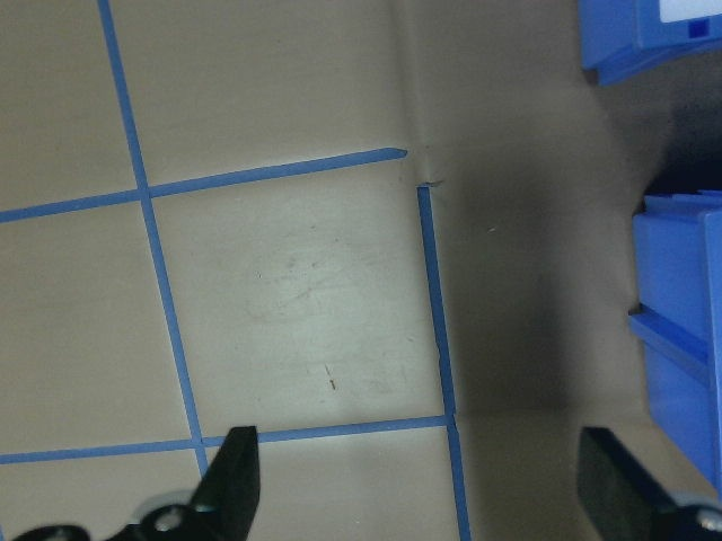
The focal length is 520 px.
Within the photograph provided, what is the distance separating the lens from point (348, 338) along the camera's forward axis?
46.2 centimetres

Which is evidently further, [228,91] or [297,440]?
[297,440]

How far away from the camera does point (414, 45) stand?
0.411 m

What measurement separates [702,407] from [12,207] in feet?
1.888

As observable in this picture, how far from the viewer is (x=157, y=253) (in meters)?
0.466

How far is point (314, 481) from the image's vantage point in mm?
493

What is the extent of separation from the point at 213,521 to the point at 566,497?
445 millimetres

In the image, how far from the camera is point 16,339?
19.62 inches

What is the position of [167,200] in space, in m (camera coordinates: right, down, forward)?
(-0.173, -0.062, 0.456)

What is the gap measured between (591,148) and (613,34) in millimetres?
98

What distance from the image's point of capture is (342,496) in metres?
0.493

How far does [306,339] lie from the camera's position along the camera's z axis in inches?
18.37

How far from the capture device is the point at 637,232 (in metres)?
0.410

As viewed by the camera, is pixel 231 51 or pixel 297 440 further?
pixel 297 440

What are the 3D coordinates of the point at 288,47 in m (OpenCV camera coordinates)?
(-0.063, -0.181, 0.422)

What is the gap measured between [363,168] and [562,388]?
25.4 cm

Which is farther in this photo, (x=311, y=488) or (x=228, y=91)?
(x=311, y=488)

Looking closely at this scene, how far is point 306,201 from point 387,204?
0.227 feet

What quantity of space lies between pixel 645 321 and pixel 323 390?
0.275 metres

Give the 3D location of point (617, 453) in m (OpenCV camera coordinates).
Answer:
(0.059, 0.043, 0.123)

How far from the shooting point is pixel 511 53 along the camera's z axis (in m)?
0.405
